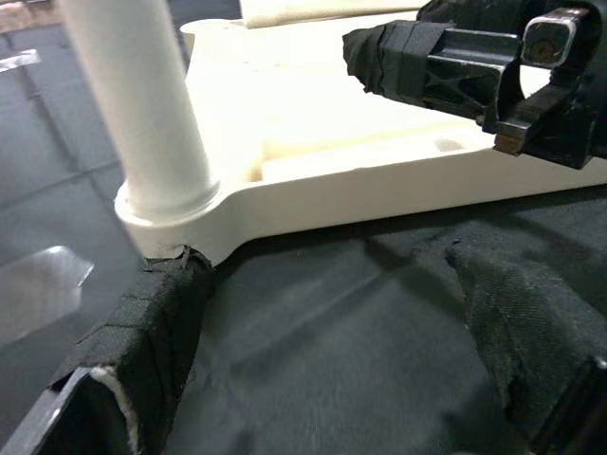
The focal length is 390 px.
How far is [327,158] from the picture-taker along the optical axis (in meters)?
0.248

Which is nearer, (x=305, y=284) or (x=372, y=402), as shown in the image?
(x=372, y=402)

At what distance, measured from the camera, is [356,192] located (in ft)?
0.625

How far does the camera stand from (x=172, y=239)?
0.176 meters

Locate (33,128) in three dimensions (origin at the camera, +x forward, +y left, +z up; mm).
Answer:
(328, 234, 82)

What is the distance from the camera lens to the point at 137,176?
165 mm

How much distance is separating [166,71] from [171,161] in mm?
36

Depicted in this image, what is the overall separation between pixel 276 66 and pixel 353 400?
0.313 metres

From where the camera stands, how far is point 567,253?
0.184m

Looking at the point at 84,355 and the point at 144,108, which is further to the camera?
the point at 144,108

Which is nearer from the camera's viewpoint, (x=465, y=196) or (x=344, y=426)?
(x=344, y=426)

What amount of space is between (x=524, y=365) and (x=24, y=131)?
39.1cm

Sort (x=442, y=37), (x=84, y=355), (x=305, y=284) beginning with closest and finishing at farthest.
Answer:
1. (x=84, y=355)
2. (x=442, y=37)
3. (x=305, y=284)

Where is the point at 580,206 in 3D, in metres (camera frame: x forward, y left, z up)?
(0.210, -0.150, 0.010)

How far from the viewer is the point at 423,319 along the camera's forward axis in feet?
0.526

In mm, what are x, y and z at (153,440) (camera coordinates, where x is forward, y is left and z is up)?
(69, 28, -39)

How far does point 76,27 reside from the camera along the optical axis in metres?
0.129

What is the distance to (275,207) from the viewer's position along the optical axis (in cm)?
18.6

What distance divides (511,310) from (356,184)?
0.117 m

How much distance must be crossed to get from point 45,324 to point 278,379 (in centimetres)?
10.8

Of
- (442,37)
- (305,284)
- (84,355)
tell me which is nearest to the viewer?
(84,355)

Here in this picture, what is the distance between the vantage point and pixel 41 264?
19.7cm

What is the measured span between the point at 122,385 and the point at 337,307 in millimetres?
115
